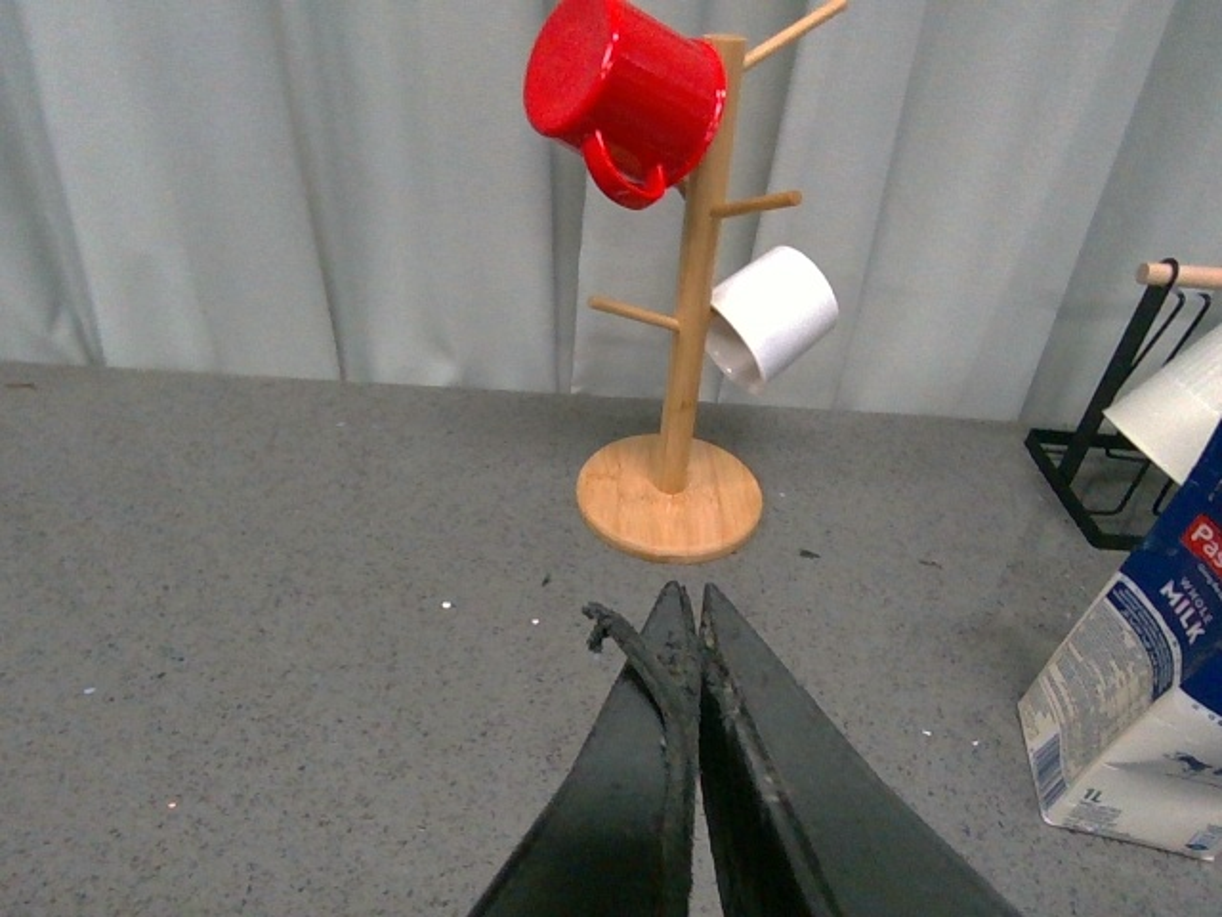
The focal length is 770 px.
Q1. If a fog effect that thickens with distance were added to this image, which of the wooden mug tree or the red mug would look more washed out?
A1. the wooden mug tree

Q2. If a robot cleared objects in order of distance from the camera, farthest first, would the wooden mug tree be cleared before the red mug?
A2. yes

